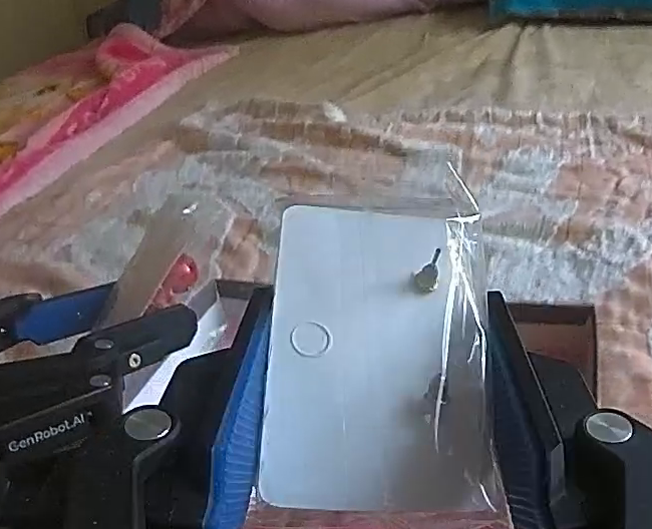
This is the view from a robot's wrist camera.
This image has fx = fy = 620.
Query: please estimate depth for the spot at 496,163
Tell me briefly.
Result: 65.8 centimetres.
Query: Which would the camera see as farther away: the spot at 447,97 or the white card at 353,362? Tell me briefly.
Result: The spot at 447,97.
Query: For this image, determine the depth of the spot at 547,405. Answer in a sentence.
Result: The spot at 547,405 sits about 8.5 centimetres away.
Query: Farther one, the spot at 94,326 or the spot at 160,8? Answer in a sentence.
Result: The spot at 160,8 lies farther out.
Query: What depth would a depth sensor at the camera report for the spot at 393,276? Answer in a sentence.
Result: I'd estimate 11.7 centimetres.
